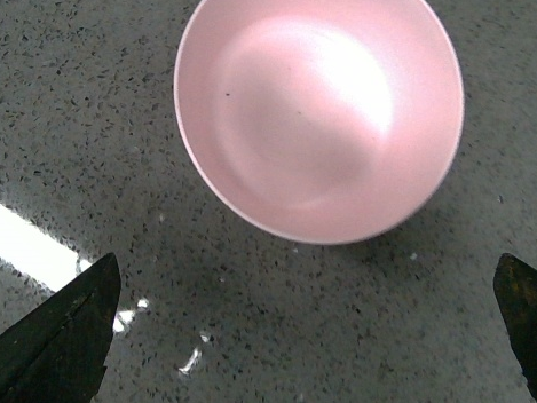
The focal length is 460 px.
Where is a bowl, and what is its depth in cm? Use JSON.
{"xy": [318, 94], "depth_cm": 22.9}
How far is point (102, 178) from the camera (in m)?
0.20
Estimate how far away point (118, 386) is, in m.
0.20
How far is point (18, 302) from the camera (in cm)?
19.1
